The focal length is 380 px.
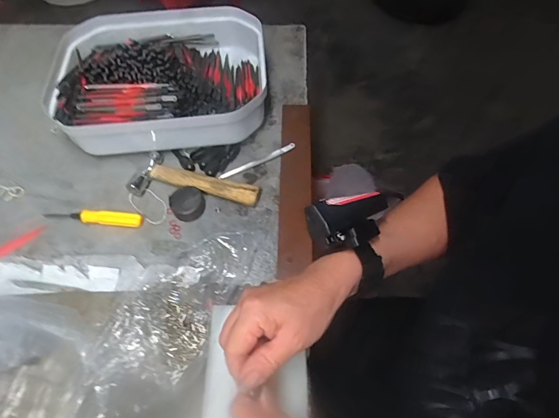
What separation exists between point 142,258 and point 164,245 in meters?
0.03

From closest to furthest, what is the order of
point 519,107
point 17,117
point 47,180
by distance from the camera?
point 47,180 → point 17,117 → point 519,107

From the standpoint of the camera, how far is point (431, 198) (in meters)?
0.37

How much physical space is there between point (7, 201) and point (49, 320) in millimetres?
205

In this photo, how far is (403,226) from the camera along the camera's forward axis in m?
0.36

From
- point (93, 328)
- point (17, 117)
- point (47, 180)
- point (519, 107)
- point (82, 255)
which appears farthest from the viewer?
point (519, 107)

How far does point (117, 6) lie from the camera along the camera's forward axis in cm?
209.2

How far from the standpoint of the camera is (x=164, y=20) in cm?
56.4

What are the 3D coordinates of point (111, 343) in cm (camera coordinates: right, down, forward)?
(-15.1, 12.1, 34.4)

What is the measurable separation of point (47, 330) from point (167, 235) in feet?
0.49

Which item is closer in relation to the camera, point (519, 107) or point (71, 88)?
point (71, 88)

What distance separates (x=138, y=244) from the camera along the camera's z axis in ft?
1.44

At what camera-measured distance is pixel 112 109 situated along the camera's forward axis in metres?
0.47

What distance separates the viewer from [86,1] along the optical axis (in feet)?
6.79

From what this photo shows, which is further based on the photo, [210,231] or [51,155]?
[51,155]

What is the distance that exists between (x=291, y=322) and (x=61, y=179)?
373 millimetres

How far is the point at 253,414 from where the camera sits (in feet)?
0.89

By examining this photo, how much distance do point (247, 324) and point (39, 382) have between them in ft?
0.74

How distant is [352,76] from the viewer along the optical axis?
163.0 cm

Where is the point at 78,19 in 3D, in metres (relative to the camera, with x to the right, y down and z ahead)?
(-1.076, -1.014, 2.058)

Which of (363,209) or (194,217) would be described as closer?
(363,209)

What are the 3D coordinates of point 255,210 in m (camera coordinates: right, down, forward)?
(-0.029, 0.002, 0.459)

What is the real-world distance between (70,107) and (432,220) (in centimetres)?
44.5
